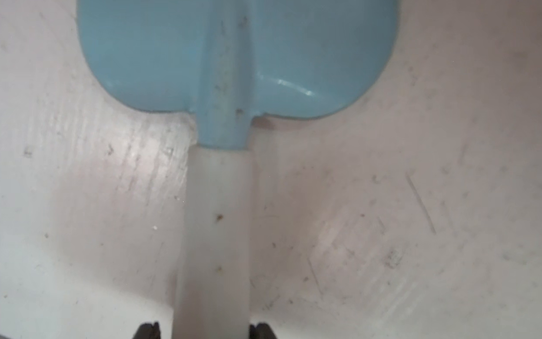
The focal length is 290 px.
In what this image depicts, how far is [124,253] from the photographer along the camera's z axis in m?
0.098

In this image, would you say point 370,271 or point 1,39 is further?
point 370,271

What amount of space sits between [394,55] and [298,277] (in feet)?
0.224

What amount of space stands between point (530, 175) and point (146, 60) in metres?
0.107

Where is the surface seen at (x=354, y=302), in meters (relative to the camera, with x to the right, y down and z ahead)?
(0.027, 0.043, 0.108)

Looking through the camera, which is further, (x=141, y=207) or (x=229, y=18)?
(x=141, y=207)

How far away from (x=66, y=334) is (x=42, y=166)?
72 millimetres

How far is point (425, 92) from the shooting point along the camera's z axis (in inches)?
3.40

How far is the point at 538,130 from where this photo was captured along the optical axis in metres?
0.092

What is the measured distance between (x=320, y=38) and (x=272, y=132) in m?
0.026

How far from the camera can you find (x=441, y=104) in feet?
0.288

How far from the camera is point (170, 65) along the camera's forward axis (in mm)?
70

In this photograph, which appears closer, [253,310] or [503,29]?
[503,29]

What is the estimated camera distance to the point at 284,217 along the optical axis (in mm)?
96

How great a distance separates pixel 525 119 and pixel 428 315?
6.3 cm

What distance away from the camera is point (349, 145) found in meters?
0.090

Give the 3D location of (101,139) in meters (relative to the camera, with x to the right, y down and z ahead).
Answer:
(-0.054, -0.009, 0.084)

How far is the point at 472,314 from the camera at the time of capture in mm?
112

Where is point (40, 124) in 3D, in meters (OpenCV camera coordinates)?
(-0.073, -0.014, 0.081)

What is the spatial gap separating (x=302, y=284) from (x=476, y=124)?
6.5cm

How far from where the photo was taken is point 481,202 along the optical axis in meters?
0.099
